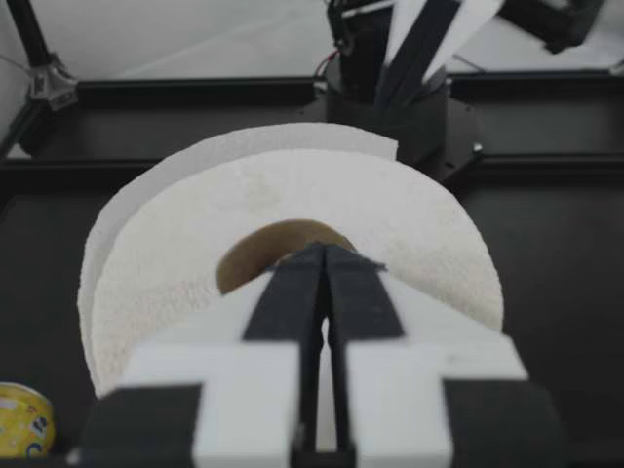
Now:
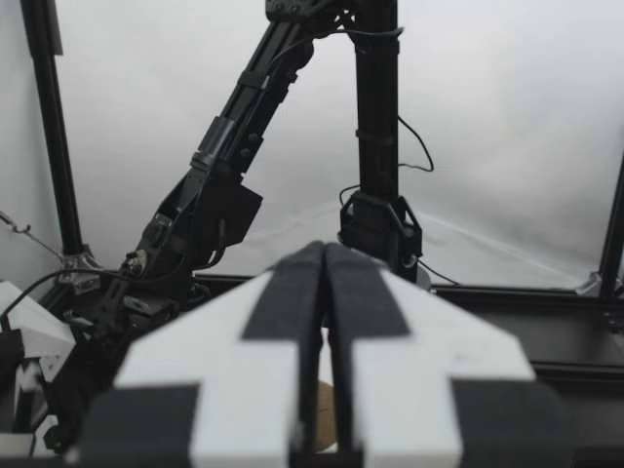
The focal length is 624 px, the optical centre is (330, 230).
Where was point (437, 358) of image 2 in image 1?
on the gripper
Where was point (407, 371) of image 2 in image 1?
on the gripper
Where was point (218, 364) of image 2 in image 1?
on the gripper
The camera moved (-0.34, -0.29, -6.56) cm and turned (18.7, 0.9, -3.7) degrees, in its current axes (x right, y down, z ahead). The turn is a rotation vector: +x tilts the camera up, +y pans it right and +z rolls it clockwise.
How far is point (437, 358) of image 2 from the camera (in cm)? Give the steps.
Match in image 1: it moves with the camera, so can't triangulate
Estimated depth ≈ 6.8 cm
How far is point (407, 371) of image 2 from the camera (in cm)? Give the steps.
Match in image 1: it moves with the camera, so can't triangulate
Estimated depth ≈ 6.6 cm
